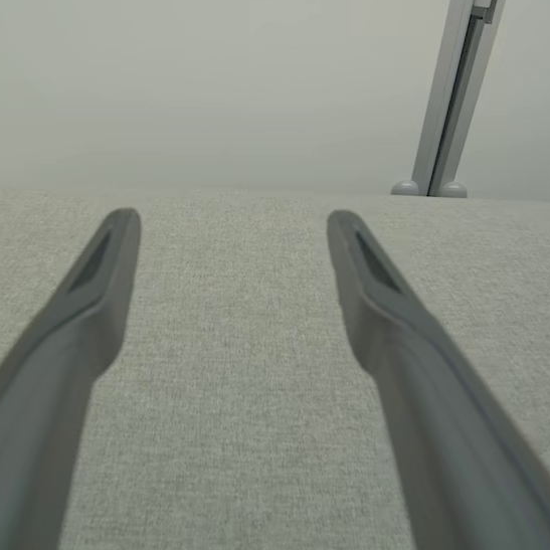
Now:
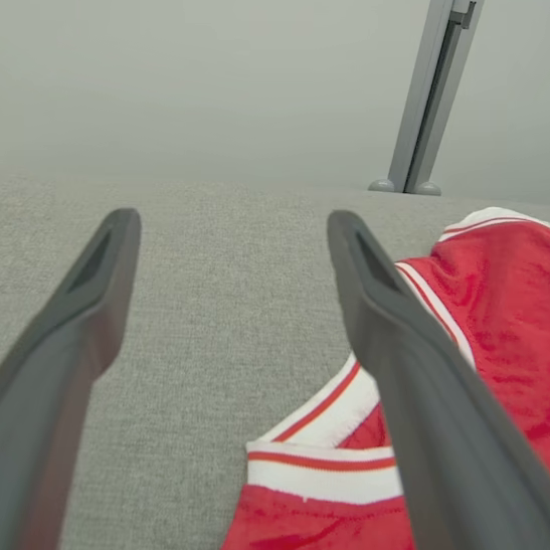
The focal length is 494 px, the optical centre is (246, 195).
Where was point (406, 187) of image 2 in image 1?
[431, 189]
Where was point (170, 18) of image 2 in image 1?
[185, 25]
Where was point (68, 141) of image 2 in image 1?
[86, 152]
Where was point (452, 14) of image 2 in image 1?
[474, 9]
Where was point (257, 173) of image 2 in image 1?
[277, 179]
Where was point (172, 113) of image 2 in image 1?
[189, 120]
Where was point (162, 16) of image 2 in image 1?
[177, 23]
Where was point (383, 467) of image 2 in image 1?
hidden
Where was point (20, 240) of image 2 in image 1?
[45, 261]
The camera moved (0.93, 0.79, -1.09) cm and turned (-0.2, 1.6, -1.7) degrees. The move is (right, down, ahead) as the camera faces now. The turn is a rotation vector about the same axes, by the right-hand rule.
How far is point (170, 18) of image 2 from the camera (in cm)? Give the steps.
Match in image 1: (185, 25)
Lens distortion: small
Without the rotation = (185, 25) rotated by (0.2, -1.6, 1.7) degrees = (176, 20)
Parallax in x = 176 - 170 = 6 px, too small to triangulate
Depth by eye ≈ 64.3 cm
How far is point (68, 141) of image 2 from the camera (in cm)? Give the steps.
Match in image 1: (86, 152)
Lens distortion: small
Without the rotation = (86, 152) rotated by (0.2, -1.6, 1.7) degrees = (72, 145)
Parallax in x = 72 - 68 = 4 px, too small to triangulate
Depth by eye ≈ 73.0 cm
